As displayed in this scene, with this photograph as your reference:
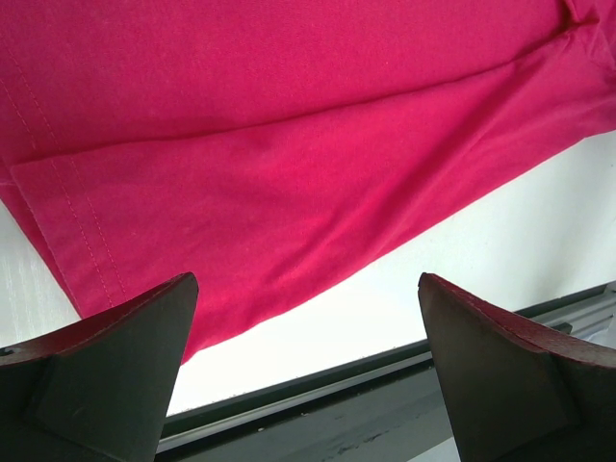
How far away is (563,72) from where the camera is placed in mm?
309

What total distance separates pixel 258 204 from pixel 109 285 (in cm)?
8.6

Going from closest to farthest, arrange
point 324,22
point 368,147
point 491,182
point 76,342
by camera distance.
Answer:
1. point 76,342
2. point 324,22
3. point 368,147
4. point 491,182

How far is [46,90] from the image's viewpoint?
0.147 meters

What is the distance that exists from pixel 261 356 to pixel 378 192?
139mm

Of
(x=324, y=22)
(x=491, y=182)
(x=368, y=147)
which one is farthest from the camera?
(x=491, y=182)

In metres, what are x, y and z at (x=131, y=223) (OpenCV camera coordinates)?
(-0.081, -0.006, 0.182)

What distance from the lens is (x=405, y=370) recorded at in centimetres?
37.2

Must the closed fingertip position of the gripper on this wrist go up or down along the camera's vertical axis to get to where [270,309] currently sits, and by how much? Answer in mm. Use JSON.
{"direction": "down", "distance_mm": 30}

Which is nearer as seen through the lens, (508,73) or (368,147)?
(368,147)

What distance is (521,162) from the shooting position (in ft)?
1.073

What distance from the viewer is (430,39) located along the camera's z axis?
0.232 metres

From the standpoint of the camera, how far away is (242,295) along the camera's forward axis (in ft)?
0.747

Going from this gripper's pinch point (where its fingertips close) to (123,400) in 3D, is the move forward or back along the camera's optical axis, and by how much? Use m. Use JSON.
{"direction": "back", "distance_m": 0.055}

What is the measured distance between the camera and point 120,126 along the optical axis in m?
0.167

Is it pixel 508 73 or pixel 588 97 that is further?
pixel 588 97

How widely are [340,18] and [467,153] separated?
14.9 cm

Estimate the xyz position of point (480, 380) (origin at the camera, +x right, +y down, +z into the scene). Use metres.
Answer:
(0.046, 0.037, 0.094)

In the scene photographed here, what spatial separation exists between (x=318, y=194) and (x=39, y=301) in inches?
6.05

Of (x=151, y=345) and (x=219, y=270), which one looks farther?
(x=219, y=270)

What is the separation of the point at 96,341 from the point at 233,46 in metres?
0.144

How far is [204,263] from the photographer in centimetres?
20.8

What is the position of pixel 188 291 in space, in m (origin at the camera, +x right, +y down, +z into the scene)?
(-0.042, 0.021, 0.142)

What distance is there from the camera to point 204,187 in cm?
19.4

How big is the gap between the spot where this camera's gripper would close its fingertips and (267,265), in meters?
0.083

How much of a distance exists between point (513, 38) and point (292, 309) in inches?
10.00

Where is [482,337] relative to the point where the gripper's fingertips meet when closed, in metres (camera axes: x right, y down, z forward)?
(0.047, 0.008, -0.057)
